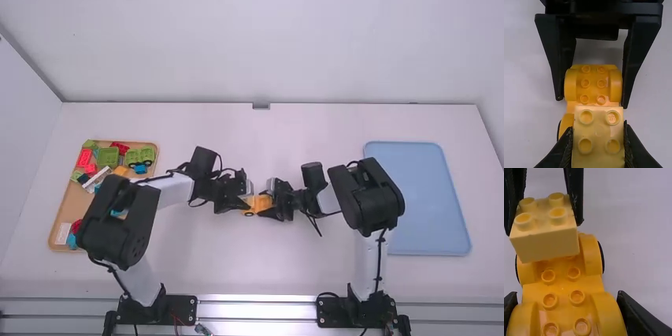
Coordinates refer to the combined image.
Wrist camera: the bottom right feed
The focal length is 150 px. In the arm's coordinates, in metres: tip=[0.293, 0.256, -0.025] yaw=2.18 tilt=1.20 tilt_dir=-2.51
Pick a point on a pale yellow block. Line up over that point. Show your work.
Pale yellow block: pixel (549, 245)
Spot straight below the gripper: (568, 300)
Offset right in the image ≈ -0.007 m
Offset up in the image ≈ 0.014 m
Image right, in the arm's axes = (cos(yaw), sin(yaw)) = (cos(2.18), sin(2.18)) = (-0.572, 0.820)
Image up, in the arm's axes = (-sin(yaw), cos(yaw)) = (-0.820, -0.572)
Move = offset right × image right + offset up × image up = -0.007 × (-0.572, 0.820) + 0.014 × (-0.820, -0.572) = (-0.007, -0.014) m
Goal = tip + move = (0.293, 0.256) + (-0.007, -0.014) = (0.286, 0.242) m
Distance to move = √((-0.007)² + (-0.014)²) = 0.016 m
Lined up before moving (within 0.02 m)? 0.016 < 0.02, so yes
